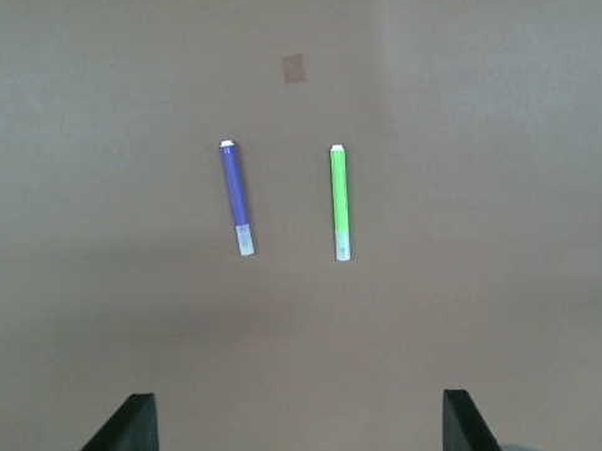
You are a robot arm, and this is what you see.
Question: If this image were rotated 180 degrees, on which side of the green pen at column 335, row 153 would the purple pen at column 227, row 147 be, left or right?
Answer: right

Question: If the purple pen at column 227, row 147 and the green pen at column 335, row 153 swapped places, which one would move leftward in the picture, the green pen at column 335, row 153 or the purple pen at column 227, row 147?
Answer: the green pen

